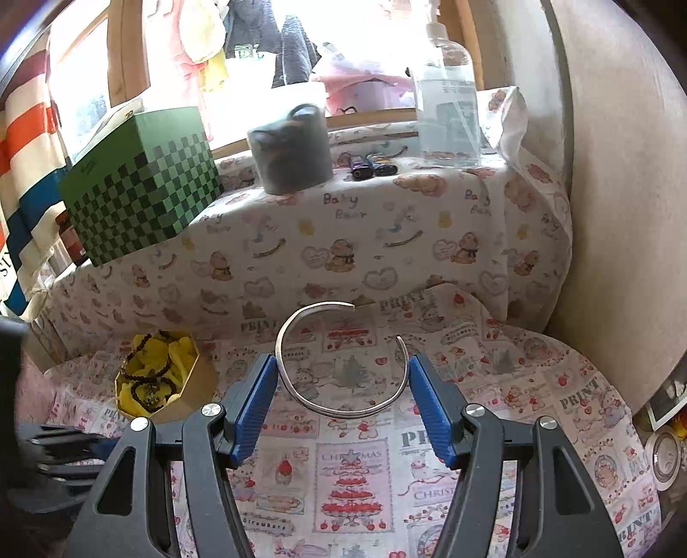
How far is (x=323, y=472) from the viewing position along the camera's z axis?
0.518 ft

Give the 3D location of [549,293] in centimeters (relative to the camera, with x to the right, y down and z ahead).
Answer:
(25.2, 0.4, 25.1)

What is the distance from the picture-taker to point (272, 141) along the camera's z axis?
8.29 inches

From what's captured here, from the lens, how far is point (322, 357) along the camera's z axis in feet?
0.813

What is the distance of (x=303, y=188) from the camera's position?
0.785 ft

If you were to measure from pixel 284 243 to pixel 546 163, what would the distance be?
0.296 m

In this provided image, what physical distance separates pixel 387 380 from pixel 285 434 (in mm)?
96

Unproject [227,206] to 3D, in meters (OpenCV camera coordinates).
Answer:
(-0.122, -0.087, 0.248)

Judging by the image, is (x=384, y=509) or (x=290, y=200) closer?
(x=384, y=509)

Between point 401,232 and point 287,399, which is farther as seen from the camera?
point 401,232

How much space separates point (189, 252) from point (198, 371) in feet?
0.421

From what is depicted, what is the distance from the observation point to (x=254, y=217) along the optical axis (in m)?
0.236

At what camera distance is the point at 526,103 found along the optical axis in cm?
18.6

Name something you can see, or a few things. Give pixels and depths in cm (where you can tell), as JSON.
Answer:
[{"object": "open silver bangle", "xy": [339, 369]}, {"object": "box", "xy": [157, 378], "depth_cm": 23.4}]

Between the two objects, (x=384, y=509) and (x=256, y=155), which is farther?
(x=256, y=155)

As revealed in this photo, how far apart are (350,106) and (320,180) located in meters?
0.199

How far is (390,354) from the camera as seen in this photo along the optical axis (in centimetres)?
23.5

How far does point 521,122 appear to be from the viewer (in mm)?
183
